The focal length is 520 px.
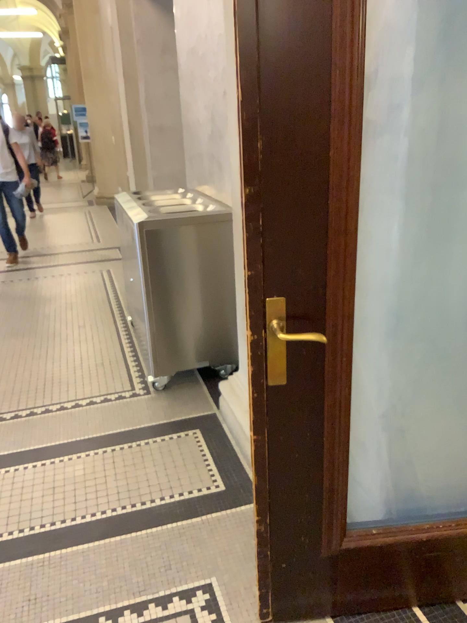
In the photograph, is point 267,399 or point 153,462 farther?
point 153,462

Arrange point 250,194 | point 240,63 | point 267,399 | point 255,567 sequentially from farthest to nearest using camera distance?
point 255,567
point 267,399
point 250,194
point 240,63

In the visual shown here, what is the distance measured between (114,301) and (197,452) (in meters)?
2.32

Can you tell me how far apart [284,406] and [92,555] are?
3.53ft

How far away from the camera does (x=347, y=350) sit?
133 cm

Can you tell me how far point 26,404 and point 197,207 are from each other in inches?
58.0

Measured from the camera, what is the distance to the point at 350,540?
1524mm

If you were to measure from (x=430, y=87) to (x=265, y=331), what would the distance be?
0.76 metres

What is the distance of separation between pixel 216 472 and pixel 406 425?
0.98 m

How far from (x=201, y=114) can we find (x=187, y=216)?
92cm

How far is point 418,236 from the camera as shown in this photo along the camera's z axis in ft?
4.83

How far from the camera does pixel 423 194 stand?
1.43 meters

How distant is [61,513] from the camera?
2135 mm

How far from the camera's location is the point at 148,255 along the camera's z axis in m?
2.74

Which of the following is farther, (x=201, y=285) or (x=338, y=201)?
(x=201, y=285)

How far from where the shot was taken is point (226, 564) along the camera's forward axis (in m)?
1.86

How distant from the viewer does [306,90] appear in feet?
3.63

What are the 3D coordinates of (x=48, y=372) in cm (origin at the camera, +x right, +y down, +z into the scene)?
(-119, 40, 334)

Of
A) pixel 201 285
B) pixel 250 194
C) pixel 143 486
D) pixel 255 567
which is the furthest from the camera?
pixel 201 285

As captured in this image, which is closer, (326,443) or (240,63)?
(240,63)

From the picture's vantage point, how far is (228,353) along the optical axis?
2.91 meters

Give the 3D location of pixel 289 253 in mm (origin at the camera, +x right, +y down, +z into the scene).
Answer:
(129, -133, 1227)

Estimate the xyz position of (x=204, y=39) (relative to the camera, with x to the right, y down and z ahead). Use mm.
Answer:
(-172, -1546, 2986)
